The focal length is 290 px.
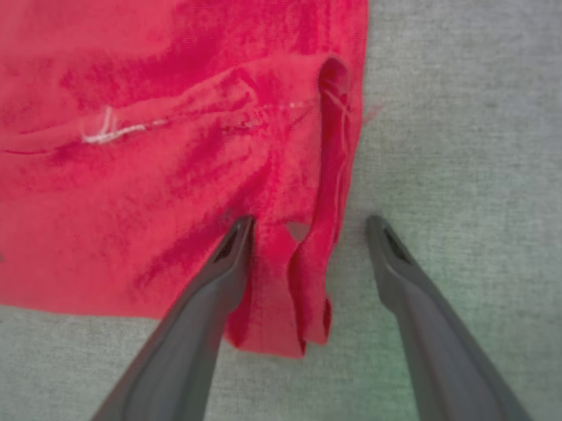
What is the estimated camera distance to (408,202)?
0.298ft

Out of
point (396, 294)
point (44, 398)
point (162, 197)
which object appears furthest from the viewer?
point (44, 398)

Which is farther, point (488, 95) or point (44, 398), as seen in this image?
point (44, 398)

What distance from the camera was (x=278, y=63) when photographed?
0.299 ft

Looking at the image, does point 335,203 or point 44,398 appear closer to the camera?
point 335,203

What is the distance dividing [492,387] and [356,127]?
0.08 meters

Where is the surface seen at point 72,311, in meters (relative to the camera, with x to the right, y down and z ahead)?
(-0.078, 0.038, 0.113)

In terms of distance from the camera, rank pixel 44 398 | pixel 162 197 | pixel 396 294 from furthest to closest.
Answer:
pixel 44 398, pixel 162 197, pixel 396 294

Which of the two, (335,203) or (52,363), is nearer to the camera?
(335,203)

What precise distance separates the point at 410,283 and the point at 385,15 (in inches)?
3.39

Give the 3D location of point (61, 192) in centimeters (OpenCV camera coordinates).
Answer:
(-7.9, -0.7, 10.7)

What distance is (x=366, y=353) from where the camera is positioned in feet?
0.32

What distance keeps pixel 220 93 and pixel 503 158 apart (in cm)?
9.5

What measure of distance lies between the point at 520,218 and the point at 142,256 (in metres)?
0.13

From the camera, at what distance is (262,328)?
10.0 cm

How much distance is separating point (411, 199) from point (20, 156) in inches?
5.44

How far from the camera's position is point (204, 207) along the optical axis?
0.10 meters

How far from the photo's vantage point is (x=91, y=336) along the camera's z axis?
4.48 inches

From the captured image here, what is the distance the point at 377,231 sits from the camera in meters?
0.09

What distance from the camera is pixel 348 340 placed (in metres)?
0.10

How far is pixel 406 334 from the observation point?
0.07 m

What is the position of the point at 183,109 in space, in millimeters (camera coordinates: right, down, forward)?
(-32, -34, 98)
